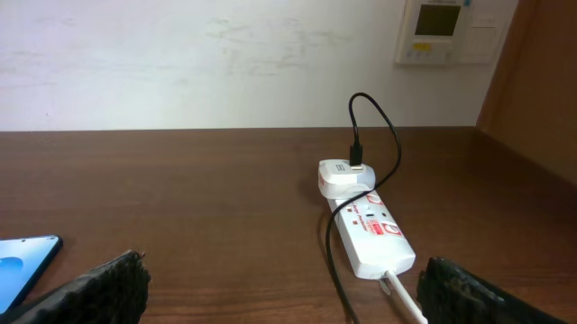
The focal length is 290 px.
The lateral shift required before the jaws line up with the phone is ten inches left.
In the gripper's forward direction, the gap from the tips to the phone measures six inches.
